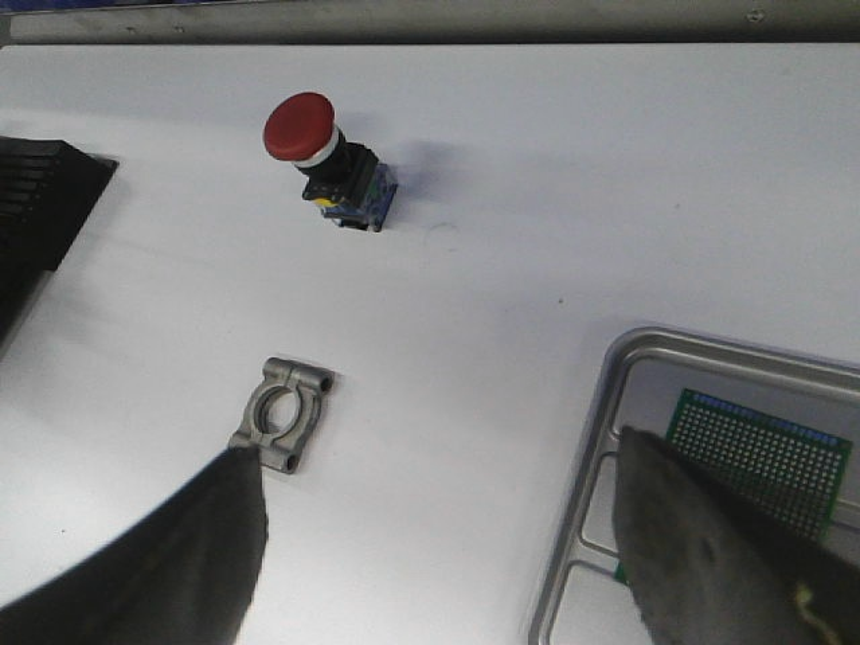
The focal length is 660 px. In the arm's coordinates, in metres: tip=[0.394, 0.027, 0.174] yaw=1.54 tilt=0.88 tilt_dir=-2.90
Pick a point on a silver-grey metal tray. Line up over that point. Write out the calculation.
Silver-grey metal tray: pixel (652, 363)
Spot straight below the gripper: (579, 576)
Gap right in the picture ~ 0.042 m
Gap up in the picture ~ 0.080 m
Picture right, in the arm's axes = (cos(yaw), sin(yaw)) = (cos(1.54), sin(1.54)) = (0.031, 1.000)
Picture up, in the arm's axes = (-sin(yaw), cos(yaw)) = (-1.000, 0.031)
Move = gap right * picture right + gap up * picture up = 0.042 * (0.031, 1.000) + 0.080 * (-1.000, 0.031) = (-0.079, 0.044) m
Target = tip + move = (0.394, 0.027) + (-0.079, 0.044) = (0.315, 0.071) m
Length of the move = sqrt((-0.079)**2 + 0.044**2) = 0.090 m
Already lined up (within 0.02 m)? 0.090 >= 0.02, so no
